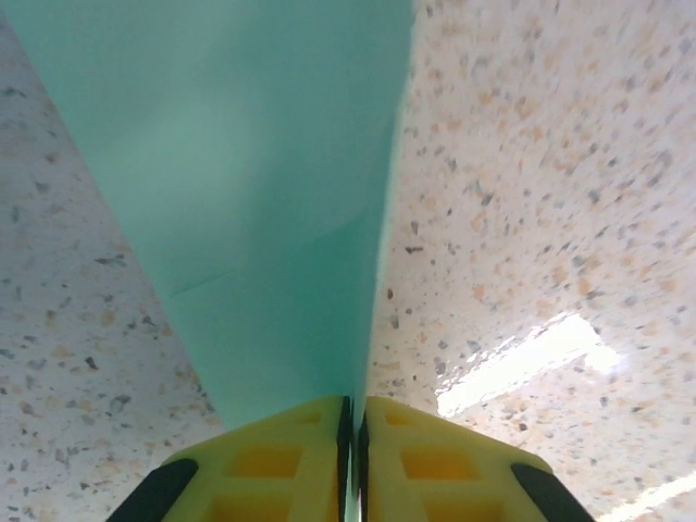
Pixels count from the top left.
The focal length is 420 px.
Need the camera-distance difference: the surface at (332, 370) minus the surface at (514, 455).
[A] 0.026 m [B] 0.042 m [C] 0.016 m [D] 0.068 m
[B]
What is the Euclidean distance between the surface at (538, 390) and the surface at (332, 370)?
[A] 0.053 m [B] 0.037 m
[A]
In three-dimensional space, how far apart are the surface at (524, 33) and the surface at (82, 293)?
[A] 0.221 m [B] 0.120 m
[B]
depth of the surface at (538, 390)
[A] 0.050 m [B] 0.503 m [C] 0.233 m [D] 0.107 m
[D]
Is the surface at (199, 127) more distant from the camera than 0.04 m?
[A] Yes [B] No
[A]
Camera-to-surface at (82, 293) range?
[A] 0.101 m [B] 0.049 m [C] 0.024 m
[A]
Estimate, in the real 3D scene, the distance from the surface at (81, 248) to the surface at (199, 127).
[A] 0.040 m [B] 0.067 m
[A]
